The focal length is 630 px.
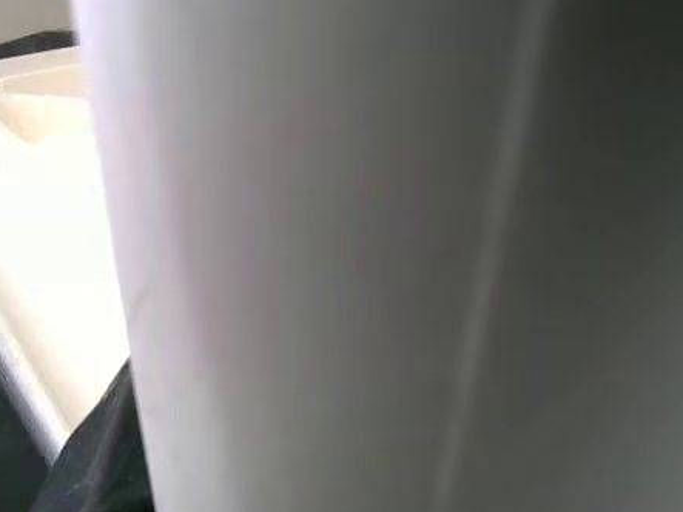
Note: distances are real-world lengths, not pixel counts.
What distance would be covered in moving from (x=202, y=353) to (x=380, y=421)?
0.057ft

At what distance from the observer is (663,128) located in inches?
1.73

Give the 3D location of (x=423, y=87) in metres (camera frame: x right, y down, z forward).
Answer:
(0.006, -0.012, 0.044)

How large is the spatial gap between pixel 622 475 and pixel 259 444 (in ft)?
0.11

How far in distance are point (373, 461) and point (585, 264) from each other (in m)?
0.03

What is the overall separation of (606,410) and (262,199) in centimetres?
3.4

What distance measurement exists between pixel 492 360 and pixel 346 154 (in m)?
0.02

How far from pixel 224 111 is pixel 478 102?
1.9 cm

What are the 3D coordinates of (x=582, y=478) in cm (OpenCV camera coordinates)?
(2.1, 2.0, 5.8)

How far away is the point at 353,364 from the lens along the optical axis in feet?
0.17

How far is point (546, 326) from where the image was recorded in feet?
0.16

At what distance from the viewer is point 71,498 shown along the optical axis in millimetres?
60

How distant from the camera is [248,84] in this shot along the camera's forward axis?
47 millimetres

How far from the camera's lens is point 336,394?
0.06 m

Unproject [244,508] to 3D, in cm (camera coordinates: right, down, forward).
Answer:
(-1.0, 2.5, 6.2)

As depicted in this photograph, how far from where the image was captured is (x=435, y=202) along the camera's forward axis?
0.154ft

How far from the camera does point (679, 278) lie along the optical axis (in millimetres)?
49

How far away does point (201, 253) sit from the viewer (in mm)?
54
